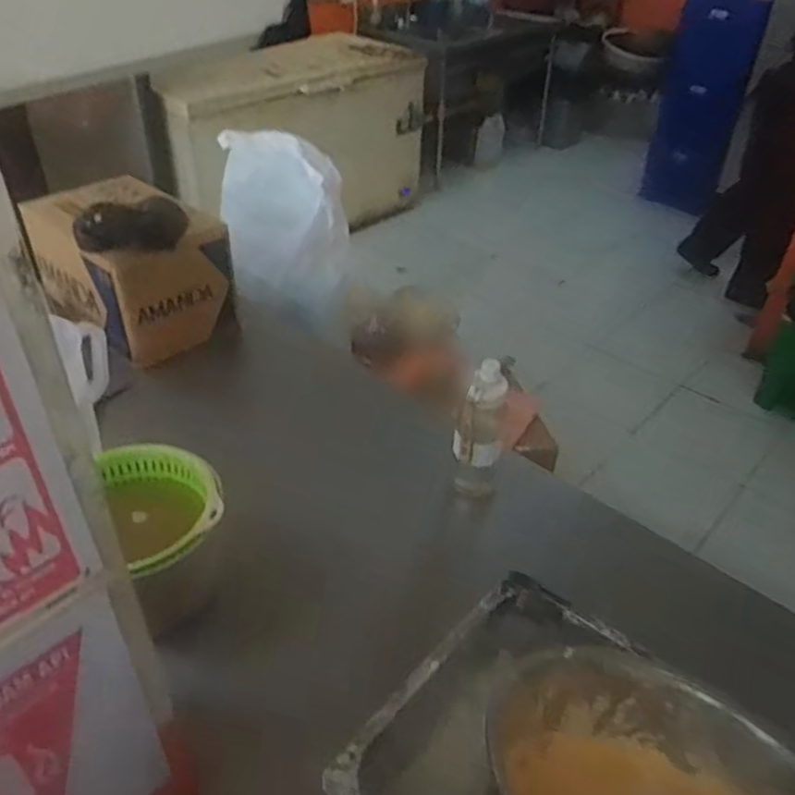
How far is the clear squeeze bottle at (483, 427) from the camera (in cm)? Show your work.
Edge pixels: (486, 358), (472, 496)
Real span ≈ 21.5 cm
Span in the image = √((486 - 472)² + (496 - 358)²) = 139 px
Focal length ≈ 700 px
Depth = focal length · real span / span in the image = 700 · 21.5 / 139 = 108.3 cm
